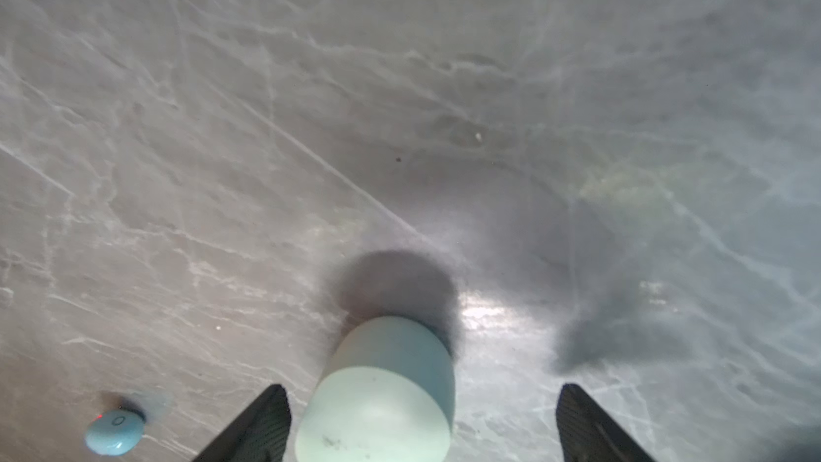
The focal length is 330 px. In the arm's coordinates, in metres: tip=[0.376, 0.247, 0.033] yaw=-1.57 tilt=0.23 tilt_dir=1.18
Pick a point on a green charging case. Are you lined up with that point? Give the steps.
Green charging case: at (374, 417)
Spot straight below the gripper: (419, 400)
Gap right in the picture ≈ -0.010 m
Gap up in the picture ≈ 0.000 m
Picture right, in the arm's axes = (cos(yaw), sin(yaw)) = (cos(-1.57), sin(-1.57)) = (0.001, -1.000)
Picture up, in the arm's axes = (-sin(yaw), cos(yaw)) = (1.000, 0.001)
Move = gap right × picture right + gap up × picture up = -0.010 × (0.001, -1.000) + 0.000 × (1.000, 0.001) = (0.000, 0.010) m
Goal = tip + move = (0.376, 0.247) + (0.000, 0.010) = (0.376, 0.257) m
Length of the move = √(0.000² + 0.010²) = 0.010 m
Lined up (within 0.02 m)? 0.010 < 0.02, so yes
